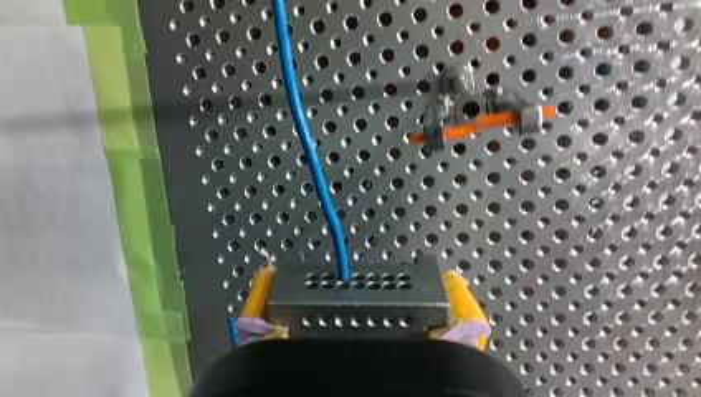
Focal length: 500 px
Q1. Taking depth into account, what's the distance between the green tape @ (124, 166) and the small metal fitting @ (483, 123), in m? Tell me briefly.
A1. Roughly 0.284 metres in a straight line.

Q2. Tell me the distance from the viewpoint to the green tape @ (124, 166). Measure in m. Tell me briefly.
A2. I'd estimate 0.350 metres.

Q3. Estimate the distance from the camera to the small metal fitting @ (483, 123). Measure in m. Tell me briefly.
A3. The depth is 0.146 metres.

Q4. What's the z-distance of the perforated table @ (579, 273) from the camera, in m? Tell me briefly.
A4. Approximately 0.323 metres.

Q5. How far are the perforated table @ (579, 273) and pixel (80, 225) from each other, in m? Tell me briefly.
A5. It comes to 0.357 metres.

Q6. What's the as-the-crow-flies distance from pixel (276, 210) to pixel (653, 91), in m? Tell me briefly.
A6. Close to 0.240 metres.

